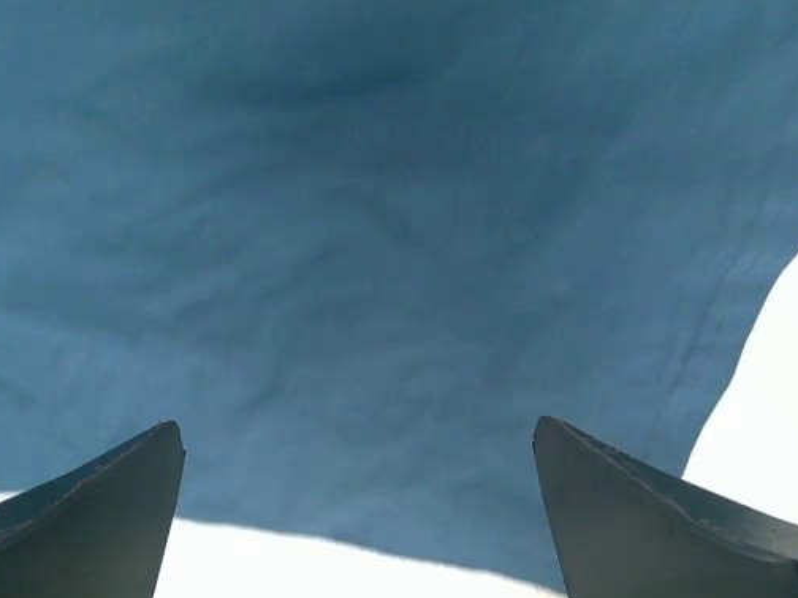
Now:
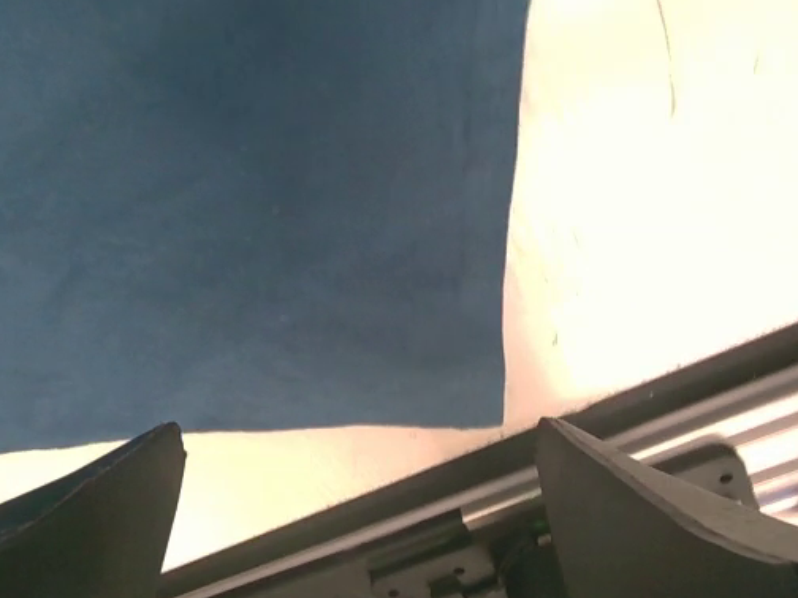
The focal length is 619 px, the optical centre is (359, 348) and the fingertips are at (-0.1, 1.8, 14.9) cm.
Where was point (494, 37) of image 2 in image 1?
[748, 277]
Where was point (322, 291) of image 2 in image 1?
[499, 457]
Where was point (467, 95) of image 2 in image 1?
[701, 322]
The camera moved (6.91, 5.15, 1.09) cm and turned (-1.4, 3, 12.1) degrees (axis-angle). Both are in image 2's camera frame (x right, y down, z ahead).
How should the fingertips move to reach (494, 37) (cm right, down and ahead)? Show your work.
In image 1: (748, 277)
Lens distortion: small
Without the rotation = (748, 277) rotated by (1.4, -3, -12.1) degrees = (682, 189)
Parallax in x = 682 − 494 = 188 px
Pixels from centre = 682 − 359 = 323 px
Depth = (focal length × move right − pixels from centre × move ahead) ÷ parallax = (619 × 6.91 − 323 × 1.09) ÷ 188 = (4277.29 − 352.07) ÷ 188 = 3925.22 ÷ 188 = 20.9 cm
Right of the camera = (x − centre x) × depth ÷ focal length = (494 − 359) × 20.9 ÷ 619 = 4.6 cm
Down from the camera = (y − centre y) × depth ÷ focal length = (37 − 348) × 20.9 ÷ 619 = -10.5 cm
From the fingertips = (right, down, depth) − fingertips = (4.6, -10.5, 20.9) − (-0.1, 1.8, 14.9) = (4.7, -12.3, 6.0) cm
Would closing now pinch that exact spot? no
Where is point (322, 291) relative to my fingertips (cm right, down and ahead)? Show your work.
In image 1: (499, 457)
Lens distortion: small
Without the rotation = (499, 457) rotated by (1.4, -3, -12.1) degrees = (483, 413)
Parallax in x = 483 − 322 = 161 px
Pixels from centre = 483 − 359 = 124 px
Depth = (focal length × move right − pixels from centre × move ahead) ÷ parallax = (619 × 6.91 − 124 × 1.09) ÷ 161 = (4277.29 − 135.16) ÷ 161 = 4142.13 ÷ 161 = 25.7 cm
Right of the camera = (x − centre x) × depth ÷ focal length = (322 − 359) × 25.7 ÷ 619 = -1.5 cm
Down from the camera = (y − centre y) × depth ÷ focal length = (291 − 348) × 25.7 ÷ 619 = -2.4 cm
From the fingertips = (right, down, depth) − fingertips = (-1.5, -2.4, 25.7) − (-0.1, 1.8, 14.9) = (-1.4, -4.2, 10.8) cm
Would closing now pinch that exact spot? no
